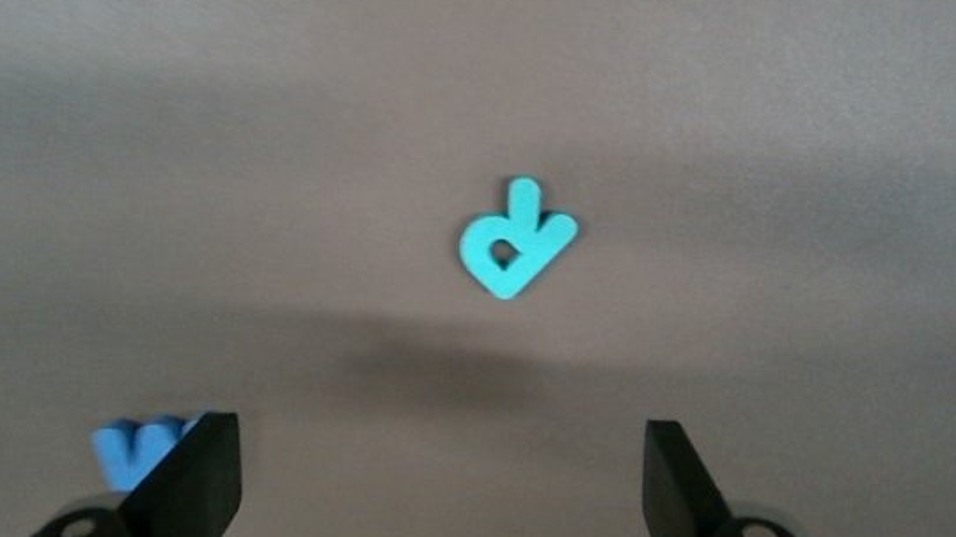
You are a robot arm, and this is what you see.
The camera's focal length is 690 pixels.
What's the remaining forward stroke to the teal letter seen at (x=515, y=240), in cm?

Roughly 5.5 cm.

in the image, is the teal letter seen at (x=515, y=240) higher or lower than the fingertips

Higher.

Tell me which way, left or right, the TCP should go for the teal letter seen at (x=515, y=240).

Right.

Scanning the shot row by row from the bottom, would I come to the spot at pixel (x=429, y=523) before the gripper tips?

Yes.

